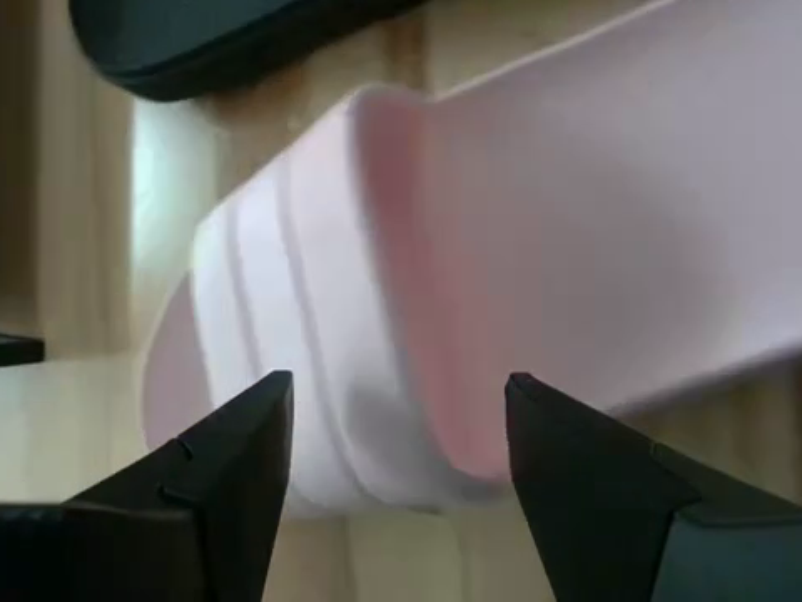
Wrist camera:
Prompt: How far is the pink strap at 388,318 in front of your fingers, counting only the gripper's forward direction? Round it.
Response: That'd be 2 cm.

